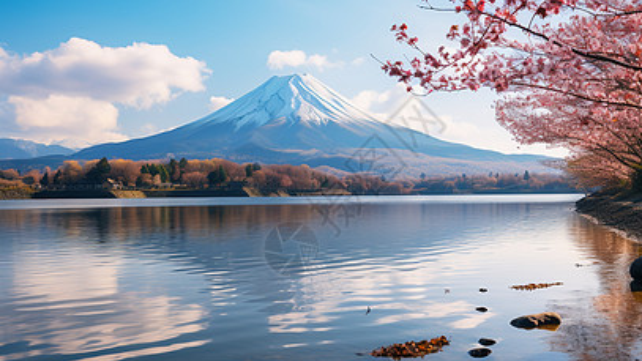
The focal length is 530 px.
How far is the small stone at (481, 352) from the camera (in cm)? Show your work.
Edges: (468, 352), (491, 352)
True size: about 38.9 cm
Size in the image = 491 - 468 = 23 px
Depth = focal length * true size / size in the image = 530 * 38.9 / 23 = 896.4 cm
